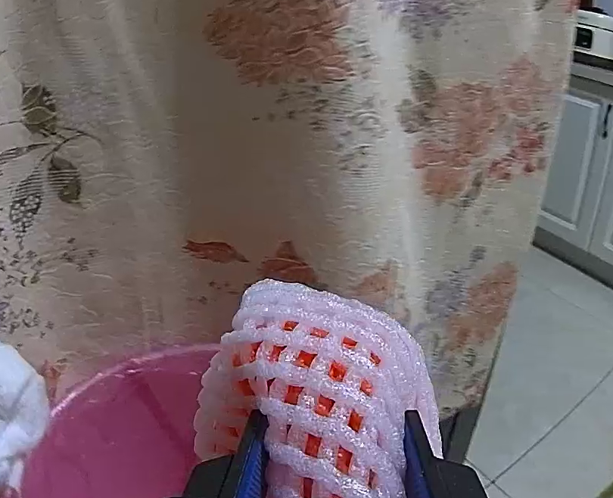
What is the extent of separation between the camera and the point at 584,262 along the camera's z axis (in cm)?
158.1

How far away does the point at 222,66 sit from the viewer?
0.252m

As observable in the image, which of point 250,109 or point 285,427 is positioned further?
point 250,109

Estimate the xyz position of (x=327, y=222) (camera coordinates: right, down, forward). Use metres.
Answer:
(0.013, -0.017, 0.295)

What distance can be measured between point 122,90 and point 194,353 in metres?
0.182

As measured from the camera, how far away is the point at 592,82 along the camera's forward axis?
134.2 centimetres

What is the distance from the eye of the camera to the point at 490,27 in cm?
34.1

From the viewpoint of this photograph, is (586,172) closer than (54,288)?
No

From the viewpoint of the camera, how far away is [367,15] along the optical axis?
25.5cm

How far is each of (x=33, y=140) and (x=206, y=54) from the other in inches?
4.27

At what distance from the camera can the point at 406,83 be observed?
0.323 m

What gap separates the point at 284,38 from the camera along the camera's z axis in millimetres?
240

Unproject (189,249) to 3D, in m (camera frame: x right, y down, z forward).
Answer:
(-0.078, -0.001, 0.307)

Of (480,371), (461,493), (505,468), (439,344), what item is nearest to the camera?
(461,493)

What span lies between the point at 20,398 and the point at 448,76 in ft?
1.151

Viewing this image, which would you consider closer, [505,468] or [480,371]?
[480,371]

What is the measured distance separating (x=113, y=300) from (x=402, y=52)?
0.260 meters

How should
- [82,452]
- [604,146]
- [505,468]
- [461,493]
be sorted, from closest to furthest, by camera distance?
[461,493]
[82,452]
[505,468]
[604,146]

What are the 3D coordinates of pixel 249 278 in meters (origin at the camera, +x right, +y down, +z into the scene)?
(-0.039, 0.020, 0.318)

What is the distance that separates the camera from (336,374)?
0.104 metres

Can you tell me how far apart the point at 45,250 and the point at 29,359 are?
0.223ft

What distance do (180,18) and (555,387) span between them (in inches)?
49.66

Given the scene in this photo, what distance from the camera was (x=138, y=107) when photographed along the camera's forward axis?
0.250 meters
